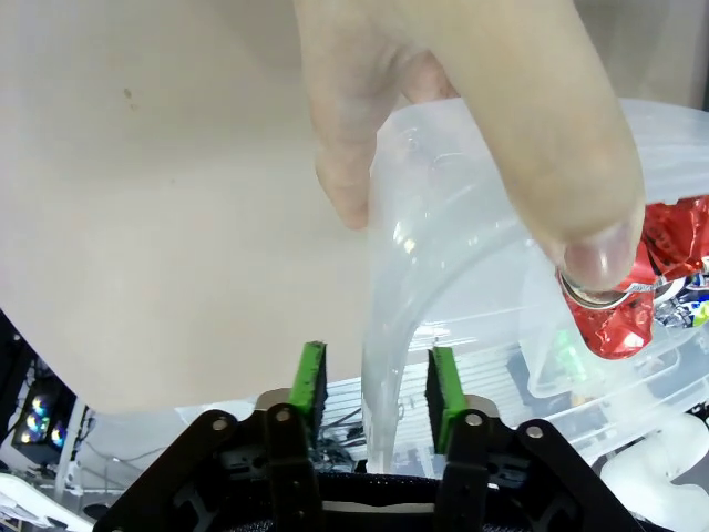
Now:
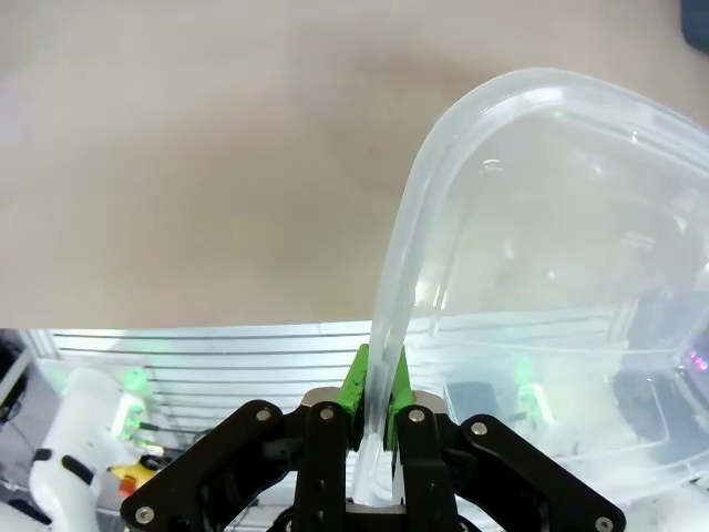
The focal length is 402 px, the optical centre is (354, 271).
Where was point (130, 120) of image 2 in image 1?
[330, 271]
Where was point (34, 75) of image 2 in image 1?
[225, 243]
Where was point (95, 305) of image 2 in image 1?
[288, 379]
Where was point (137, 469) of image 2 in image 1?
hidden
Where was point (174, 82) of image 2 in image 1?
[367, 246]
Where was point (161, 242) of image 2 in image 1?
[351, 336]
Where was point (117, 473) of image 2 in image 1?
hidden
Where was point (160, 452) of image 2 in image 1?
hidden
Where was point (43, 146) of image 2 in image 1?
[243, 292]
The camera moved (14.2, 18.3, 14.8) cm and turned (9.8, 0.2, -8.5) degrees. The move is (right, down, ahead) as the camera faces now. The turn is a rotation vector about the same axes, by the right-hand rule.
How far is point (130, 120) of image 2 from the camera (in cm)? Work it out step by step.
Same point in image 1: (330, 271)
Lens distortion: too large to triangulate
Depth by eye ≈ 26.1 cm
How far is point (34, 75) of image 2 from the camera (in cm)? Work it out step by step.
Same point in image 1: (225, 243)
Lens distortion: too large to triangulate
Depth by eye ≈ 22.9 cm
